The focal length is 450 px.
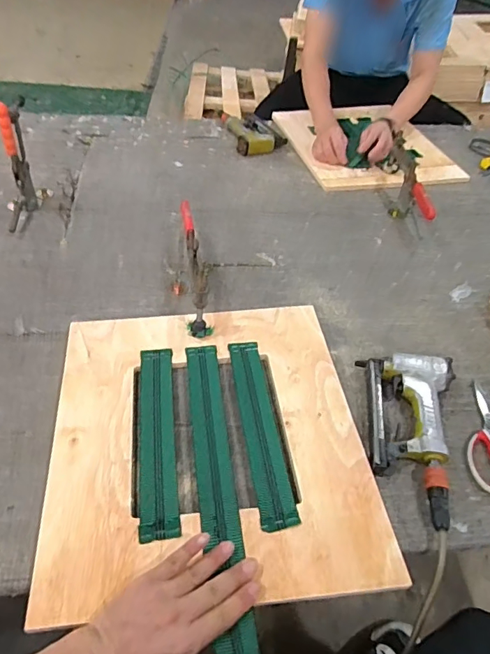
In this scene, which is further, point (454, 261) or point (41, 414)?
point (454, 261)

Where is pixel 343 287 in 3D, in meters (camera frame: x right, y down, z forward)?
(0.185, -0.074, 0.857)

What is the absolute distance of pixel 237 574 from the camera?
0.481 m

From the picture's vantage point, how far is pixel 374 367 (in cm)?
68.7

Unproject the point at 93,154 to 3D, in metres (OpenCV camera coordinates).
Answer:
(-0.380, -0.434, 1.143)

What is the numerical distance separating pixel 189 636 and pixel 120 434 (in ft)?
0.836

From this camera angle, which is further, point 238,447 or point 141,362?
point 141,362

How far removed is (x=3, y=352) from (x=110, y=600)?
0.402 meters

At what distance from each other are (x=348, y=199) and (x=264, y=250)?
0.293 m

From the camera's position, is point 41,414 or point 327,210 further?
point 327,210

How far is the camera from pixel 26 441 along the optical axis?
60.0 centimetres

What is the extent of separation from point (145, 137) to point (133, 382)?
2.662 feet

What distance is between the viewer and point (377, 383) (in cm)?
67.4

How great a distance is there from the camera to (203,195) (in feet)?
3.405

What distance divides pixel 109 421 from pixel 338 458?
30.8cm

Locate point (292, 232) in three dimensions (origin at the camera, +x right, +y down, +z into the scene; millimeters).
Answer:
(102, -202, 971)

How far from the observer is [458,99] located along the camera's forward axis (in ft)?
6.855

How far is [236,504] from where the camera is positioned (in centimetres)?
54.7

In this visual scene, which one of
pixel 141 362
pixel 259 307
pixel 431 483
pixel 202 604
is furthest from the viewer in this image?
pixel 259 307

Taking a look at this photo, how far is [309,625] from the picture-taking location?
3.062 ft

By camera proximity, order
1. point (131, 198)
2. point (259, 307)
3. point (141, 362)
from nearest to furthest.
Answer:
point (141, 362)
point (259, 307)
point (131, 198)

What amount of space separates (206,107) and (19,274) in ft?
6.218

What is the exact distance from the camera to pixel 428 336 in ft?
2.572
